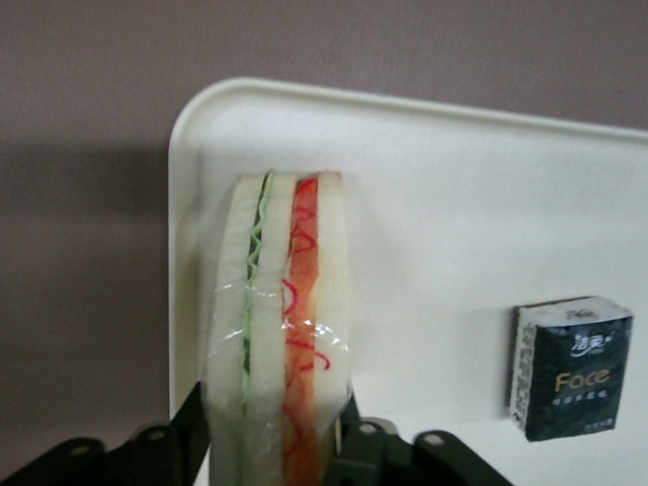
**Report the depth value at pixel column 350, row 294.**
~20.5 centimetres

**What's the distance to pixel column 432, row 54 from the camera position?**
~18.2 centimetres

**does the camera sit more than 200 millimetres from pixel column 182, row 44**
No

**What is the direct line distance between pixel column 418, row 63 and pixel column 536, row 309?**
~14.1 centimetres

